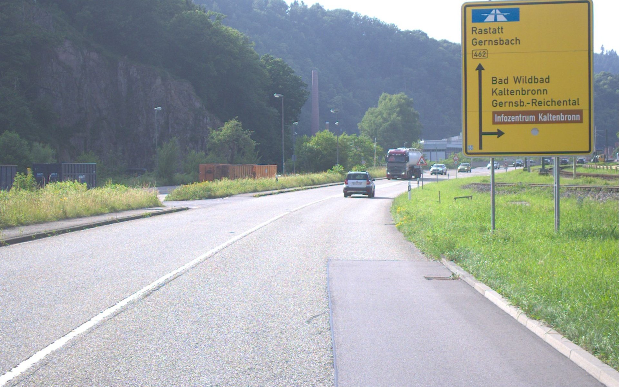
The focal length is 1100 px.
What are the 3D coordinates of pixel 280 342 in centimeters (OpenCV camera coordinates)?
(-25, 141, 1026)

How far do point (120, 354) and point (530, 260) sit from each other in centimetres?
877

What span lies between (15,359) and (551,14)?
583 inches

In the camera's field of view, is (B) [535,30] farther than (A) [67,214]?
No

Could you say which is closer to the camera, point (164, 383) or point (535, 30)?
point (164, 383)

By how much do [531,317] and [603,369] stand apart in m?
3.13

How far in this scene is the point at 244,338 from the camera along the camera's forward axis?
10.5 metres

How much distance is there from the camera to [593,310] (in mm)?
10695

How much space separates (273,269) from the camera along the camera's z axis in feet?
59.7

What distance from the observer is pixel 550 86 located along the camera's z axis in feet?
69.8

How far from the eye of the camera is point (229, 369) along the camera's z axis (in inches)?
350

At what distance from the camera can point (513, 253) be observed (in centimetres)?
1778

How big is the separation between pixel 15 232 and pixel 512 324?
1656 cm

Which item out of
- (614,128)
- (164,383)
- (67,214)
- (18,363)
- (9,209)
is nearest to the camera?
(164,383)

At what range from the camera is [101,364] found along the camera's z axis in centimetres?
895

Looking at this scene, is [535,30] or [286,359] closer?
[286,359]

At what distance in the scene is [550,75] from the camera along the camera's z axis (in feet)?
69.8

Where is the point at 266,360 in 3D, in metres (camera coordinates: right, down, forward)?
(-0.34, 1.42, 9.23)

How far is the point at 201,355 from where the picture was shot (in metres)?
9.44

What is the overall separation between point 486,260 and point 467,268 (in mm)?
372

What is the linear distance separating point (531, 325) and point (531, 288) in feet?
7.48

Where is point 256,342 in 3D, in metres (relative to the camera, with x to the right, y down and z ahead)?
(-0.47, 1.41, 10.22)

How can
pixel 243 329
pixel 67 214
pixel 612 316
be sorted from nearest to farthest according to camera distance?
1. pixel 612 316
2. pixel 243 329
3. pixel 67 214
